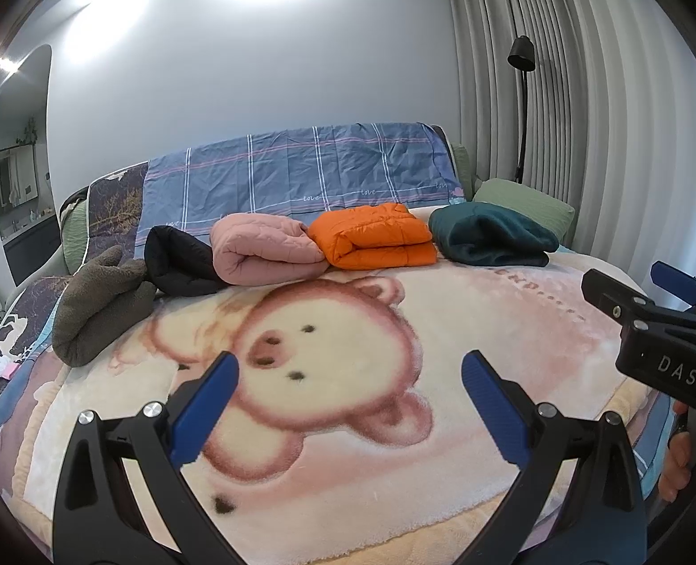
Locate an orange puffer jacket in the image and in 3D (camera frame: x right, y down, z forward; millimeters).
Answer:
(375, 237), at (51, -83, 500)

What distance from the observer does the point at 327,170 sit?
1125mm

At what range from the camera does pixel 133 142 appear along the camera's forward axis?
93.3cm

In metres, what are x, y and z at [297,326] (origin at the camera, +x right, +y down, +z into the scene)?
(-0.070, 0.062, 0.378)

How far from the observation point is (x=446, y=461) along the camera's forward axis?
183mm

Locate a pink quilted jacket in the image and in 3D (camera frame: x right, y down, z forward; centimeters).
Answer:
(264, 250), at (-14.4, -5.4, 45.5)

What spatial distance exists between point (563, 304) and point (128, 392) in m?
0.64

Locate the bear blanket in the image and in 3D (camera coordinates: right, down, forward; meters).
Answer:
(349,504), at (0.001, 0.168, 0.156)

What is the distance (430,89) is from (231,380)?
172.3 centimetres

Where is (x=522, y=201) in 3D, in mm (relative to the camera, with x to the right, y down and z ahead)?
(731, -334, 948)

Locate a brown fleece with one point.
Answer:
[99,304]

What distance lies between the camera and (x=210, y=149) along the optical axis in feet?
3.36

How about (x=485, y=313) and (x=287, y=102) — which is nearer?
(x=485, y=313)

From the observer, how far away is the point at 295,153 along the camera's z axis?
1106 millimetres

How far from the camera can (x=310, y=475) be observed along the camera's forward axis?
18.0 centimetres

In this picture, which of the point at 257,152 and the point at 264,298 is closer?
the point at 264,298

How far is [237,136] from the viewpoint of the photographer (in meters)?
1.10

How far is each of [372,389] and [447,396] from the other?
0.256 feet

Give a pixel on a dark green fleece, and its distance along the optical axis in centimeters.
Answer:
(491,237), 50.2 centimeters

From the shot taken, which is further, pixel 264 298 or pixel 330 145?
pixel 330 145

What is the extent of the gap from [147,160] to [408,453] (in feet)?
4.99

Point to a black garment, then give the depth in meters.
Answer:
[175,264], 0.432 meters

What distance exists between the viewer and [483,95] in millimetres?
1130
